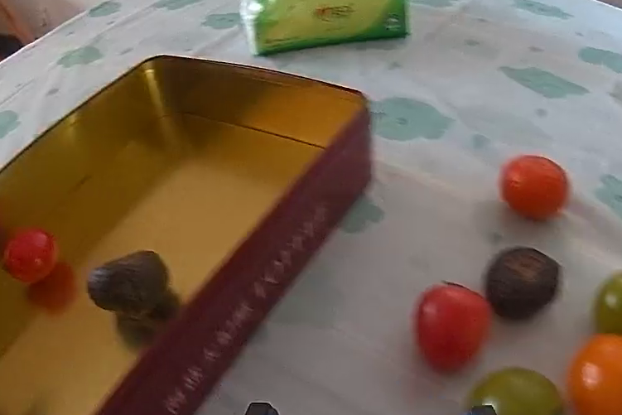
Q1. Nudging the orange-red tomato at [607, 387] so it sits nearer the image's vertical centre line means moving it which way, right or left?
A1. Left.

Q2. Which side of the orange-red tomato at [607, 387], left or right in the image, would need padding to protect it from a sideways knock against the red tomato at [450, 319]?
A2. Left.

